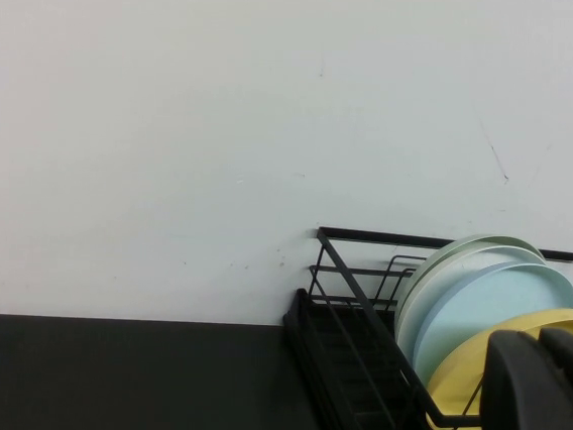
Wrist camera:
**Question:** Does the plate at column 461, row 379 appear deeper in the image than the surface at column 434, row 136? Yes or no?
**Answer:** No

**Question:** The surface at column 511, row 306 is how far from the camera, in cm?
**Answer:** 61.6 centimeters

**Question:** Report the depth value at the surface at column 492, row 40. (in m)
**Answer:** 0.645 meters

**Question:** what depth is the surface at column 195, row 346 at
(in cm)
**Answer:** 66.4 centimeters

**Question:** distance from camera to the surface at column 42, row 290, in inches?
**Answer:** 25.7 inches

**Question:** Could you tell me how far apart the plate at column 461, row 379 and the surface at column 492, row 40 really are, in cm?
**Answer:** 35.0 centimeters

